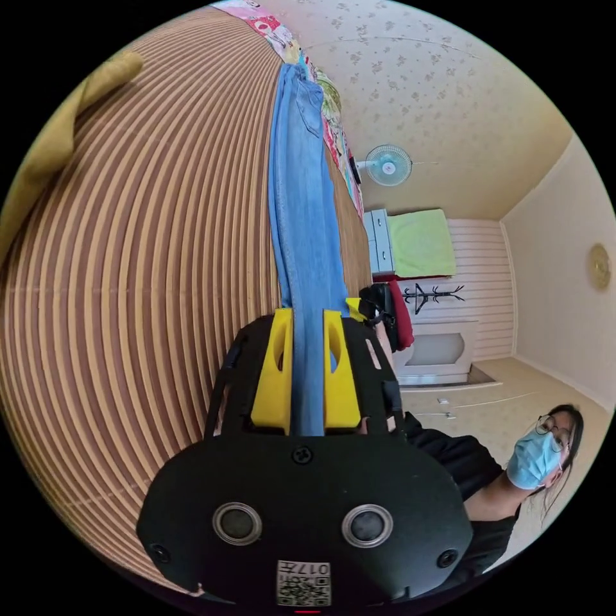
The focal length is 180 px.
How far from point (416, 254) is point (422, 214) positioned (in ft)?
2.149

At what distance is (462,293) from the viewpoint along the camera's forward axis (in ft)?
7.436

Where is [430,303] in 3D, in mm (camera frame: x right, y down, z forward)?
(1870, -194, 2446)

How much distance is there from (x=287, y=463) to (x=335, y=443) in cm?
1.6

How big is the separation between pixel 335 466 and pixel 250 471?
1.02 inches

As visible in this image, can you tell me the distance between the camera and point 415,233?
2.203 metres

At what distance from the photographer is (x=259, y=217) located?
18.3 centimetres

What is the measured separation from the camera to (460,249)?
7.320 feet

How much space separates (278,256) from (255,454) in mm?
202

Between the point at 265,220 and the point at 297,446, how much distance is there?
0.217 meters

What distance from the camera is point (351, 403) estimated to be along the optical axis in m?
0.068

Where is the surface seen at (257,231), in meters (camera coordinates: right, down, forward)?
(-0.057, -0.092, 0.180)

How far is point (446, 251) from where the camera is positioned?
203.5 centimetres

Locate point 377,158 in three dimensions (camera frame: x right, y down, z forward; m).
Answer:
(0.578, -1.353, 1.140)

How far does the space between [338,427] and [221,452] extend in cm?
4.3

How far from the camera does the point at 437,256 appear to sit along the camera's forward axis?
6.890 ft

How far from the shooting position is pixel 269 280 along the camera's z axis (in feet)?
0.652

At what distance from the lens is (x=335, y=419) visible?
6.2cm
